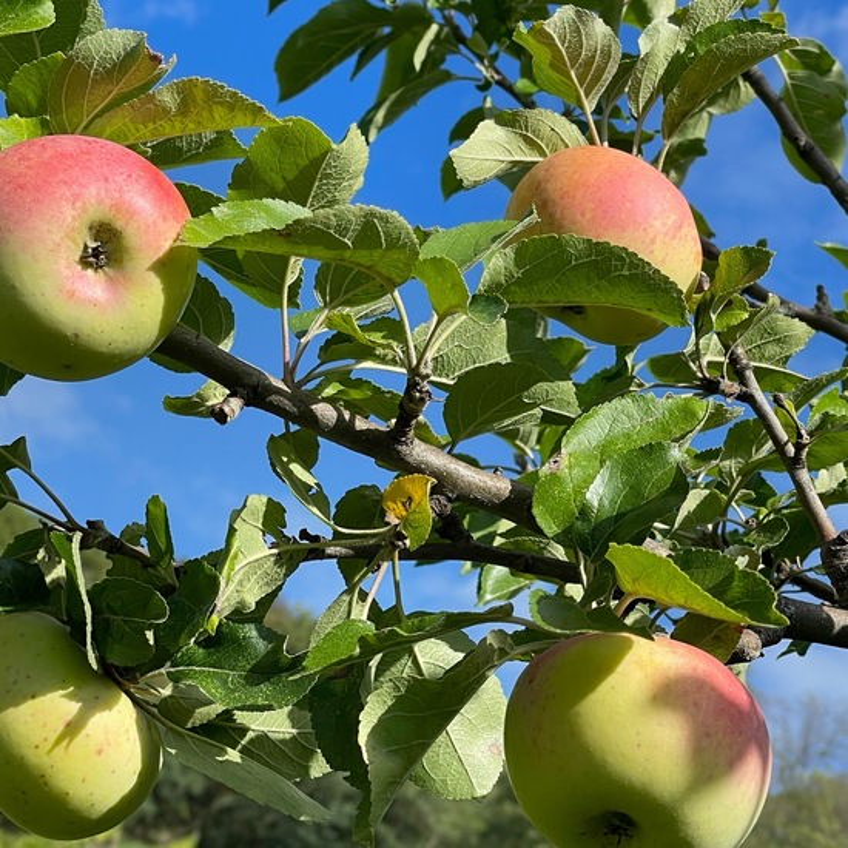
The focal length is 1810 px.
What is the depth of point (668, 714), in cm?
58.9
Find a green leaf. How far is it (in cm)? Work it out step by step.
Position in the image: (390, 637)
Endpoints: (309, 652), (512, 609)
Size in the image = sqrt((512 - 309)^2 + (652 - 609)^2) = 208 px
Real size: about 6.7 cm
Depth = focal length * real size / size in the image = 1810 * 6.7 / 208 = 58.3 cm
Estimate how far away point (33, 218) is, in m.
0.57
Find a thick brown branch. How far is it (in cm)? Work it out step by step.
Position in the image: (350, 429)
Endpoints: (162, 343), (532, 515)
Size in the image = sqrt((532 - 162)^2 + (515 - 343)^2) = 408 px
Real size: about 14.6 cm
Depth = focal length * real size / size in the image = 1810 * 14.6 / 408 = 64.8 cm
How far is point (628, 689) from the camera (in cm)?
59.0
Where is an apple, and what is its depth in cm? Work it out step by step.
Position in the image: (615, 221)
Endpoints: (560, 150), (665, 326)
Size in the image = sqrt((665 - 560)^2 + (326 - 150)^2) = 205 px
Real size: about 8.0 cm
Depth = focal length * real size / size in the image = 1810 * 8.0 / 205 = 70.6 cm
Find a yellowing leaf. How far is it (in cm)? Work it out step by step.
Position in the image: (410, 506)
Endpoints: (406, 477), (415, 546)
Size in the image = sqrt((415 - 406)^2 + (546 - 477)^2) = 70 px
Real size: about 2.4 cm
Depth = focal length * real size / size in the image = 1810 * 2.4 / 70 = 62.1 cm
